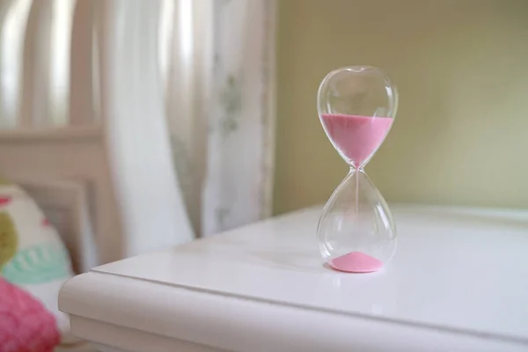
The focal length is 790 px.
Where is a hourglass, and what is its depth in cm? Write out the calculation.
Location: (357, 143)
Edge pixels: (355, 272), (357, 66)
Apparent size = √((357 - 355)² + (272 - 66)²) = 206 px
True size ≈ 14.0 cm
Depth = focal length × true size / apparent size = 790 × 14.0 / 206 = 53.7 cm
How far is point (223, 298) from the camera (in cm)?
48.0
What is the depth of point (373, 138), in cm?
52.2
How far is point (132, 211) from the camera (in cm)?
70.0
